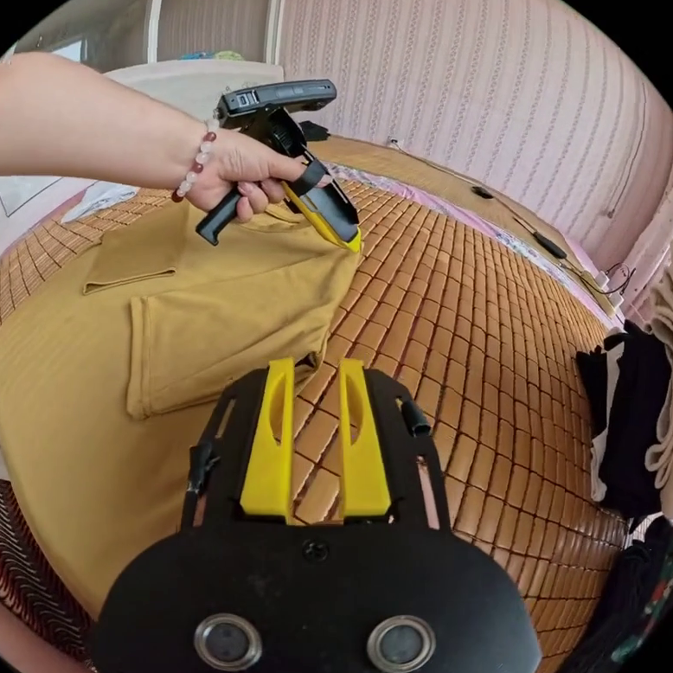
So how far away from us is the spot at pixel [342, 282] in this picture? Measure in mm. 293 millimeters
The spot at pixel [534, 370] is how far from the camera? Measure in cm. 25.8 centimeters
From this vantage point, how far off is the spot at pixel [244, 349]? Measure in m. 0.203 meters
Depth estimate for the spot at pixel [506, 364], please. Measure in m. 0.254 meters
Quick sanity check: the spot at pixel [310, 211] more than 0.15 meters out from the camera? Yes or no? yes
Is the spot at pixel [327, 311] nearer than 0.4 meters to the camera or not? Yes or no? yes
